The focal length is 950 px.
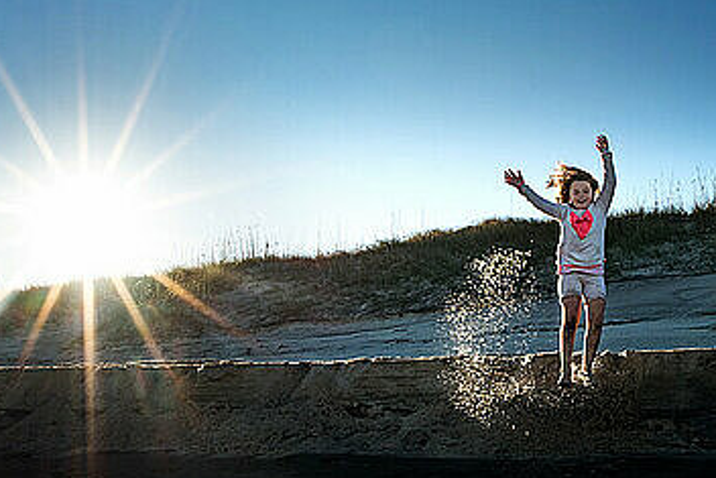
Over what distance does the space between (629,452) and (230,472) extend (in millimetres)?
1941

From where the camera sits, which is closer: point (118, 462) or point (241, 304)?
point (118, 462)

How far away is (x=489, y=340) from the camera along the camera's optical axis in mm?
10375

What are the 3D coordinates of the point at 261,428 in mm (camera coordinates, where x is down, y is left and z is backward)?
(1049, 535, -5341)

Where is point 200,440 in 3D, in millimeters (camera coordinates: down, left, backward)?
(1129, 884, -5419)

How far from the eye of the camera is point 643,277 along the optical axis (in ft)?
41.2

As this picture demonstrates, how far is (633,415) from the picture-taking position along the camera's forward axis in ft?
15.6

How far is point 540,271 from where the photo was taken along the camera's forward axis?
45.1 feet

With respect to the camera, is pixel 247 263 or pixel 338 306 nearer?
pixel 338 306

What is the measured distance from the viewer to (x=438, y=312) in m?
12.8

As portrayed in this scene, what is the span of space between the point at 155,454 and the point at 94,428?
539 mm

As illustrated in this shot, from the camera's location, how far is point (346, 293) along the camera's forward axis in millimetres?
14247

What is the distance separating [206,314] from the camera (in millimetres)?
14519

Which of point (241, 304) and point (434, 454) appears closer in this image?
point (434, 454)

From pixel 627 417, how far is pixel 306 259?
12.0 m

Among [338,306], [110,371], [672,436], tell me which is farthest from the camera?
[338,306]

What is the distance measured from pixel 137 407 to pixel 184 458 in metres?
0.68

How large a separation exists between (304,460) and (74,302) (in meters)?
11.7

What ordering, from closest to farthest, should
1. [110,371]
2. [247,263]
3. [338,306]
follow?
[110,371], [338,306], [247,263]

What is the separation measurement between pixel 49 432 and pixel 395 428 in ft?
6.93

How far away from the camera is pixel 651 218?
14.9m

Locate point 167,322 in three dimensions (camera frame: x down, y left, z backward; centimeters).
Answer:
(124, 283, -1432)

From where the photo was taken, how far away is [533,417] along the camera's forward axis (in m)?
4.91
